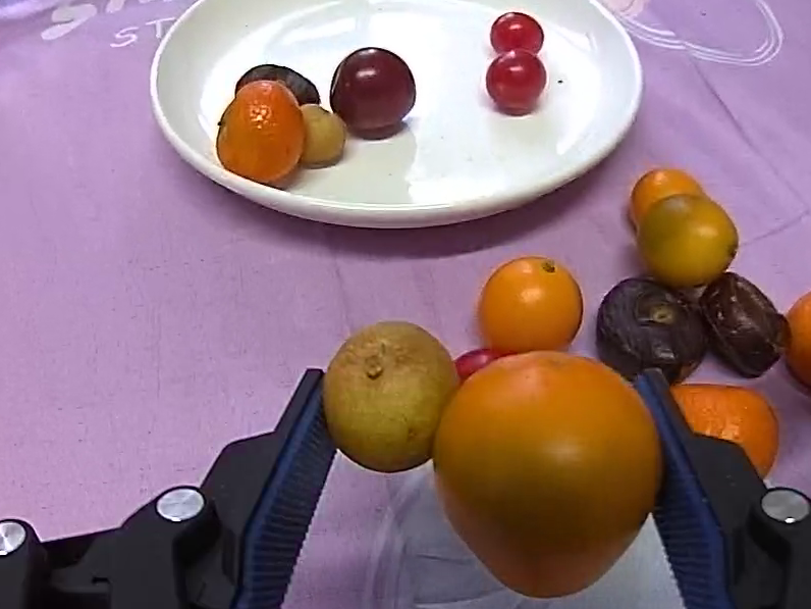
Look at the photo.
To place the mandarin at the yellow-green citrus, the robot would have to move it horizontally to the right in the image.
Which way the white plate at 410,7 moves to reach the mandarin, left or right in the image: left.
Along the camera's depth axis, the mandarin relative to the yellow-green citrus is farther.
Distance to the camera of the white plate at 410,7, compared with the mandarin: farther.
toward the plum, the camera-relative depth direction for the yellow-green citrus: farther
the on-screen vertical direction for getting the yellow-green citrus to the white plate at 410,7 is up
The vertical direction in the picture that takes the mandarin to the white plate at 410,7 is up.
